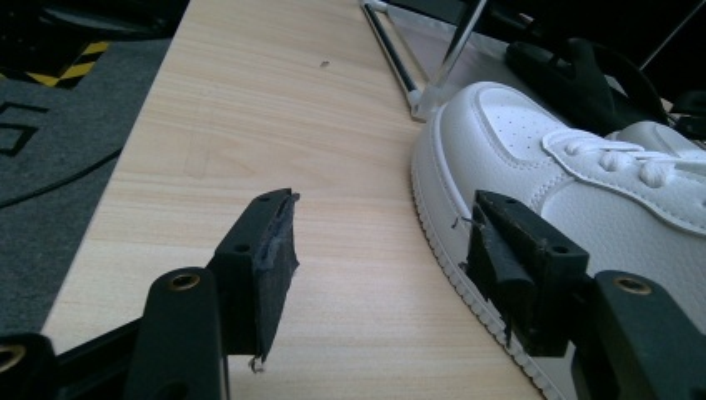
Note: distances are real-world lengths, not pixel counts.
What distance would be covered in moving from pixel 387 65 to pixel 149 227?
26.4 centimetres

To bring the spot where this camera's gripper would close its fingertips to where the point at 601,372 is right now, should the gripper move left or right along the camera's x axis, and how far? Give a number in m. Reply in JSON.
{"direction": "right", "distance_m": 0.035}

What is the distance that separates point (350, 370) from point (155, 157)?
13.0 cm

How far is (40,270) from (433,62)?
0.801 meters

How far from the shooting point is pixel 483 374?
0.475 ft

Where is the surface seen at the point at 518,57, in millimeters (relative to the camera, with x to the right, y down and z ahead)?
(205, -177, 446)

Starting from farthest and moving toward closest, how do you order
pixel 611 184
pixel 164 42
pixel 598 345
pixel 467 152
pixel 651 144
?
pixel 164 42 > pixel 651 144 > pixel 467 152 > pixel 611 184 > pixel 598 345

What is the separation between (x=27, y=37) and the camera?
1.152 m

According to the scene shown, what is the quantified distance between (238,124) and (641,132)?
28.6 cm

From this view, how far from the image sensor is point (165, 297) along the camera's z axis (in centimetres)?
6.2

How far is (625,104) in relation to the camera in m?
0.390

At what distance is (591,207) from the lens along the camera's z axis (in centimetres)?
13.6

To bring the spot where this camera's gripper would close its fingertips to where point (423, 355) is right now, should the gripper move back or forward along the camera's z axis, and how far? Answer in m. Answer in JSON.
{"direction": "forward", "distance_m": 0.028}

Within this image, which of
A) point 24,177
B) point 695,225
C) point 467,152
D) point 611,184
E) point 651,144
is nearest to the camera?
point 695,225

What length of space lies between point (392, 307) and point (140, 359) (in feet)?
0.379

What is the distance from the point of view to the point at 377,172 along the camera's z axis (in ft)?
0.709

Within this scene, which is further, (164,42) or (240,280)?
(164,42)

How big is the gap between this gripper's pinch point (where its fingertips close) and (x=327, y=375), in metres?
0.058

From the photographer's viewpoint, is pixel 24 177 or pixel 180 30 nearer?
pixel 180 30

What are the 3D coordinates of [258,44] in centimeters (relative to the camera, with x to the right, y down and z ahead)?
(-7.5, -12.4, 28.7)

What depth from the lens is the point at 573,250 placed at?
7.1 cm

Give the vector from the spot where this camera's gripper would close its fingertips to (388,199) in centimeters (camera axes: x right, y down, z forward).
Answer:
(1.0, -0.8, 8.9)

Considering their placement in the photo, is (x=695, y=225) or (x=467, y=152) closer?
(x=695, y=225)

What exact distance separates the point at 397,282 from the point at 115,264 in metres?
0.112

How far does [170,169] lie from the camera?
0.551 ft

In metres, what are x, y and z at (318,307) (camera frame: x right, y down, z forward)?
(-0.014, 0.042, 0.142)

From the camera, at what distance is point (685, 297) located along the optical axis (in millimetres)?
111
